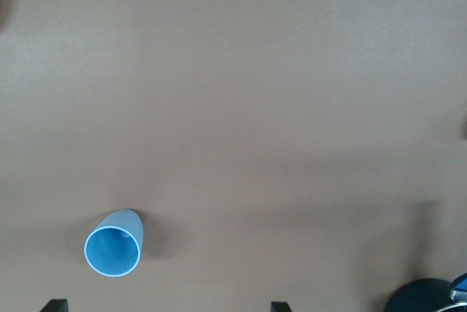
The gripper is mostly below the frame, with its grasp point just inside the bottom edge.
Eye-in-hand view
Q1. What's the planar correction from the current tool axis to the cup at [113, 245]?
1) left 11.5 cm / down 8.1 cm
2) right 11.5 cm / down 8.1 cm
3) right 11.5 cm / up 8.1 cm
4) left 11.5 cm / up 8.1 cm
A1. 1)

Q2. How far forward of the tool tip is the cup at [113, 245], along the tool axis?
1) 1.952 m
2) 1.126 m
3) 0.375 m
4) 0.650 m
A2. 3)

